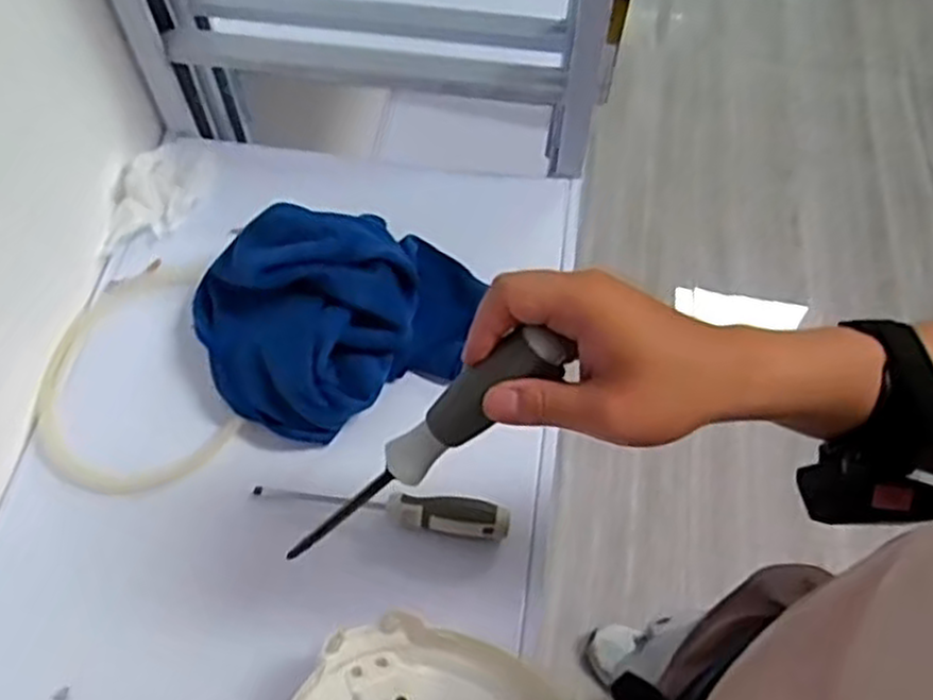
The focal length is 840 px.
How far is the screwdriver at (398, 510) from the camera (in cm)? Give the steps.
Edges: (252, 494), (511, 522)
True size across the line of sight ≈ 18.9 cm
Size in pixels = √((511 − 252)² + (522 − 494)²) = 261 px
Distance from the camera = focal length × true size ÷ size in pixels = 840 × 18.9 ÷ 261 = 60.8 cm
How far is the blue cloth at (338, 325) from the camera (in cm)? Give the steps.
Edges: (191, 301), (480, 301)
True size across the line of sight ≈ 22.7 cm
Size in pixels = 480 − 191 = 289 px
Distance from the camera = focal length × true size ÷ size in pixels = 840 × 22.7 ÷ 289 = 66.0 cm
